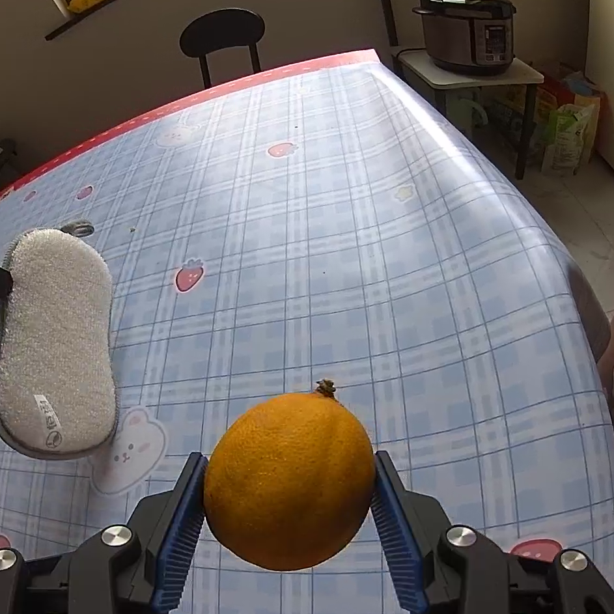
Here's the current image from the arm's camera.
Were the photo printed and hung upside down on a wall, which of the orange fruit at (x=288, y=480) or the grey scrubbing sponge would be seen nearer the floor?
a) the orange fruit b) the grey scrubbing sponge
=> b
If the gripper always grabs whichever remaining object is closest to the camera, would it grab the grey scrubbing sponge earlier than the orange fruit at (x=288, y=480)?
a) no b) yes
=> a
To stop the orange fruit at (x=288, y=480) from being pushed sideways into the grey scrubbing sponge, which side of the orange fruit at (x=288, y=480) should a stopper go on, right or left, as the camera sees it?
a) right b) left
=> b
If the photo were cut along a vertical line running between the grey scrubbing sponge and the orange fruit at (x=288, y=480), which piece would hold the grey scrubbing sponge, the right or left one?
a) right b) left
=> b
If a portrait-mode effect kept the foreground crisp and blurred the background, which of the orange fruit at (x=288, y=480) or the grey scrubbing sponge would end up sharper?
a) the orange fruit b) the grey scrubbing sponge
=> a
